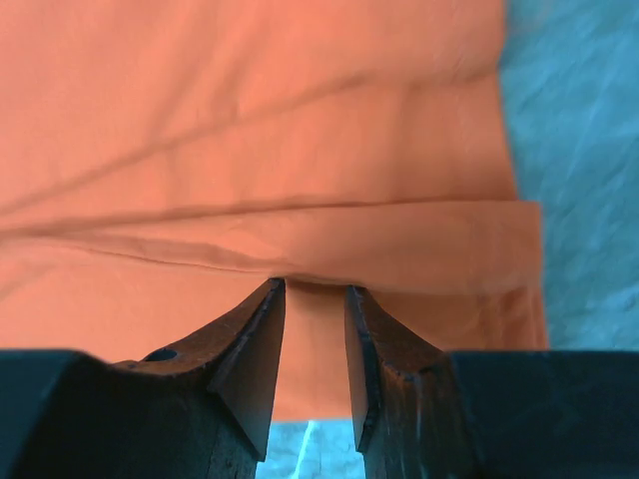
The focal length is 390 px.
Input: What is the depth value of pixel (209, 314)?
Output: approx. 17.4cm
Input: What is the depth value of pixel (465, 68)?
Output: approx. 11.9cm
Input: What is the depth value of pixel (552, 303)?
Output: approx. 13.8cm
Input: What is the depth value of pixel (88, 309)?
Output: approx. 18.9cm
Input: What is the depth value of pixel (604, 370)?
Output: approx. 3.3cm
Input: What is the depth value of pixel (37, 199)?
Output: approx. 17.3cm
